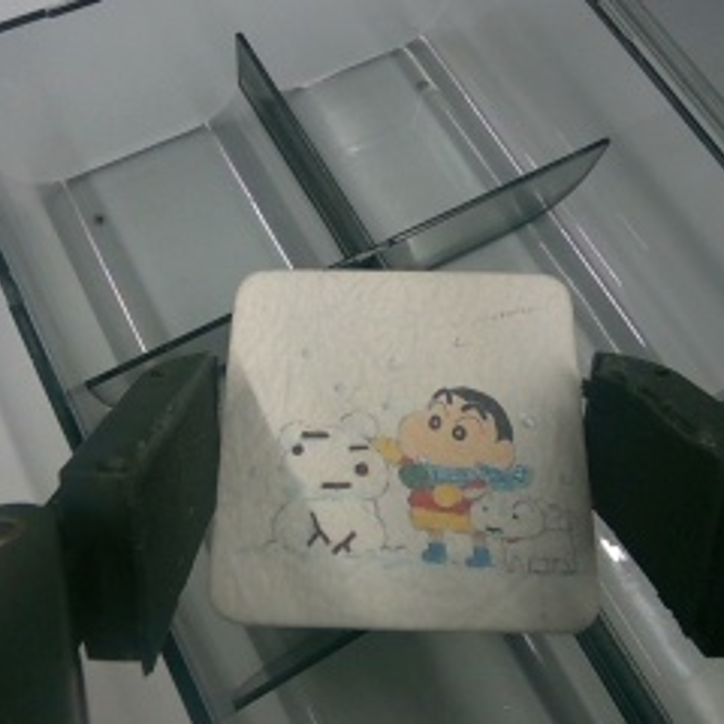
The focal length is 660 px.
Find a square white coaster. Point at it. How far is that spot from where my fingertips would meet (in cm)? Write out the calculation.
Where the fingertips would meet: pixel (397, 399), depth ~ 11.2 cm
Square white coaster: pixel (402, 520), depth ~ 9.1 cm
Ahead = object depth - fingertip depth = 9.1 - 11.2 = -2.1 cm
Right of the fingertips ~ -0.1 cm
Down from the fingertips ~ 1.6 cm
Straight-line distance = sqrt(ahead**2 + right**2 + down**2) = sqrt((-2.1)**2 + (-0.1)**2 + 1.6**2) = 2.6 cm
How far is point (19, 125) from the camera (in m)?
0.162
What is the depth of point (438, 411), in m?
0.095
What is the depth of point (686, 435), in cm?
7.4
